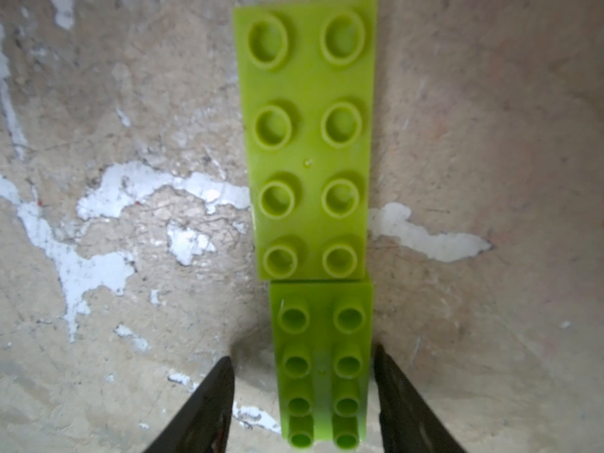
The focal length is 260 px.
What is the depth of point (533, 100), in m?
0.067
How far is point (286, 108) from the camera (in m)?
0.061
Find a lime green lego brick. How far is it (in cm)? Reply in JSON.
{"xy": [305, 46], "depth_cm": 5.7}
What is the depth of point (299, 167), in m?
0.064
